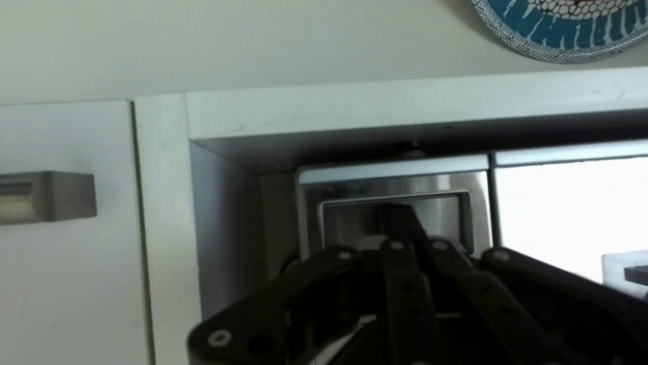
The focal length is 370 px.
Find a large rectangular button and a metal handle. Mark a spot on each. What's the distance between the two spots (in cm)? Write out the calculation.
Large rectangular button: at (445, 215), depth ~ 16.6 cm
Metal handle: at (48, 197), depth ~ 11.5 cm
Gap across the image ~ 14.0 cm
Depth gap = 16.6 - 11.5 = 5.1 cm
Distance = sqrt(gap across the image**2 + depth gap**2) = sqrt(14.0**2 + 5.1**2) = 14.9 cm
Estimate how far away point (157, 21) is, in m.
0.494
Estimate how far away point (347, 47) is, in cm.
52.4
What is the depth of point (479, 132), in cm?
18.8
